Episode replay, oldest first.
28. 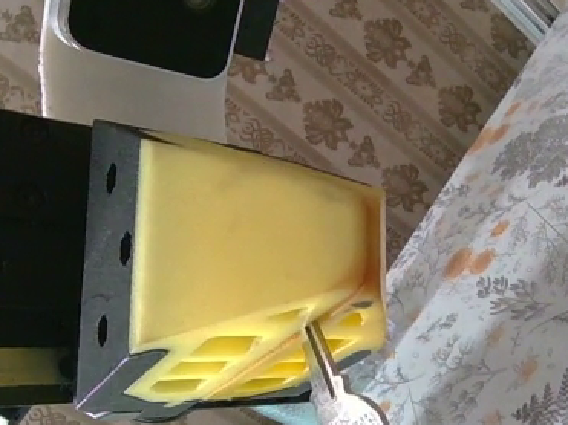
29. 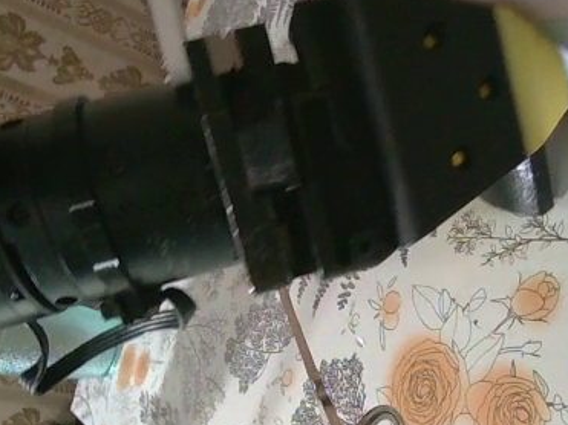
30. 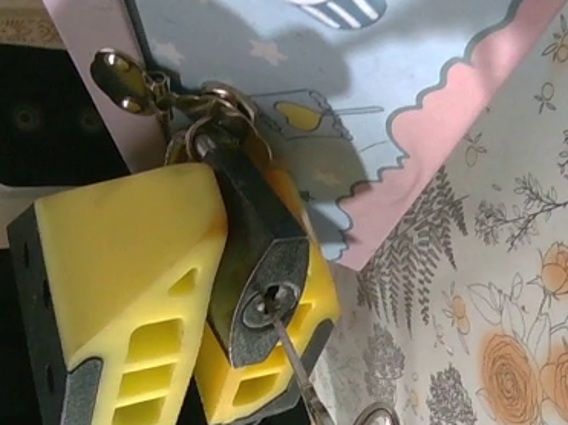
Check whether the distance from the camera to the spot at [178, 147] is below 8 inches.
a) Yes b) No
a
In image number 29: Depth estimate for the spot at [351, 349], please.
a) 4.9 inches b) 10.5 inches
b
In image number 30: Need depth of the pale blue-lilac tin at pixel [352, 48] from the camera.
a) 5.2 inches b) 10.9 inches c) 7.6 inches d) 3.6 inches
d
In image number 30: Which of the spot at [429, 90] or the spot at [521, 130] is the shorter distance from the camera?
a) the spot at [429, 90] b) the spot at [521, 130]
a
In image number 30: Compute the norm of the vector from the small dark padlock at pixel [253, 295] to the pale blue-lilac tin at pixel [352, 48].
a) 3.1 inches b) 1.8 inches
b
